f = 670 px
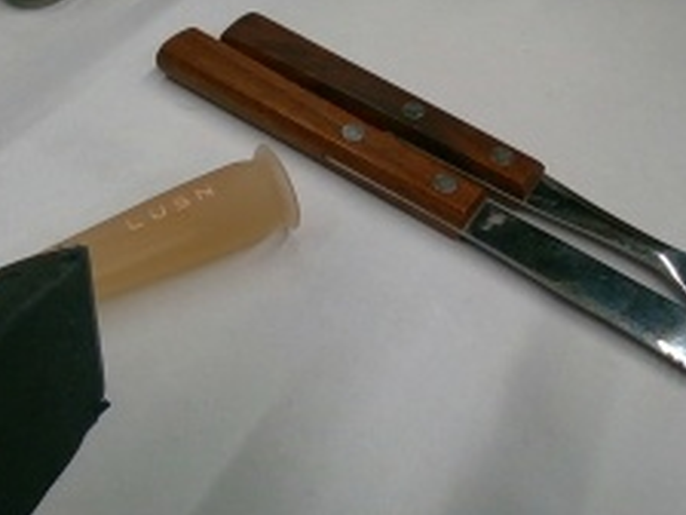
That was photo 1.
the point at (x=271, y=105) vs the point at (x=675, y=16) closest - The point at (x=271, y=105)
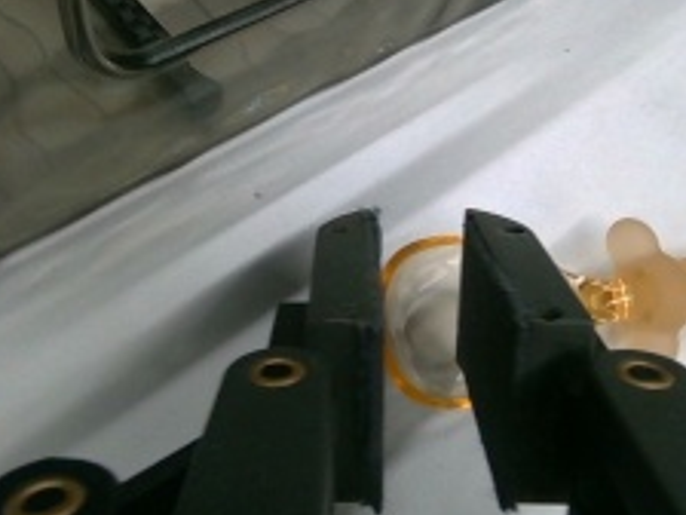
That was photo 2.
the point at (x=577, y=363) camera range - 3 inches
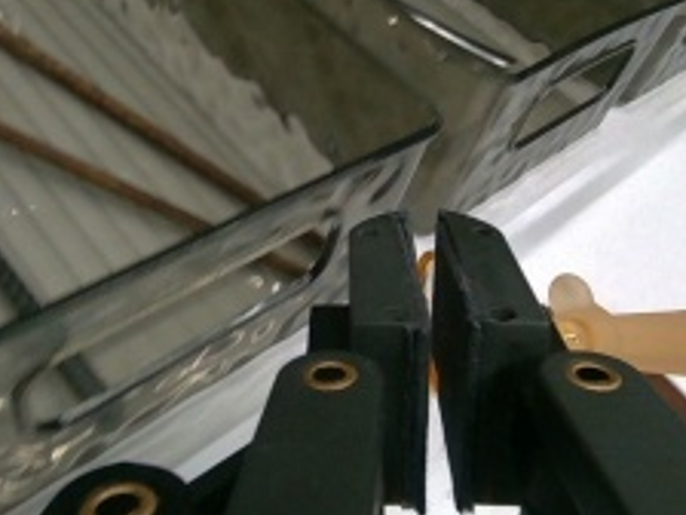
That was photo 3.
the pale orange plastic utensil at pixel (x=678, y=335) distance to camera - 6 inches
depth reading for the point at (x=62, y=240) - 8 inches
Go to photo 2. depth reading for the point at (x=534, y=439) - 3 inches
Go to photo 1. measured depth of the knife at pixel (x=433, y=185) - 6 inches
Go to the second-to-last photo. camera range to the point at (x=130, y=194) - 5 inches
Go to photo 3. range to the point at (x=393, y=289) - 3 inches
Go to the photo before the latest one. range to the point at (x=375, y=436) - 3 inches
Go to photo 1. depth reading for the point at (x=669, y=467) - 5 inches
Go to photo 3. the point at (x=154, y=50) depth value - 11 inches
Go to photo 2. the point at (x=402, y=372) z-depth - 4 inches
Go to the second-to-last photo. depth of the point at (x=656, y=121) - 6 inches
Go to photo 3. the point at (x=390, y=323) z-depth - 3 inches
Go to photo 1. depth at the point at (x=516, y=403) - 6 inches
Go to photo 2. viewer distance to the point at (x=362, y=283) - 3 inches
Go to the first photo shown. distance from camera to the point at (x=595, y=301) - 6 inches
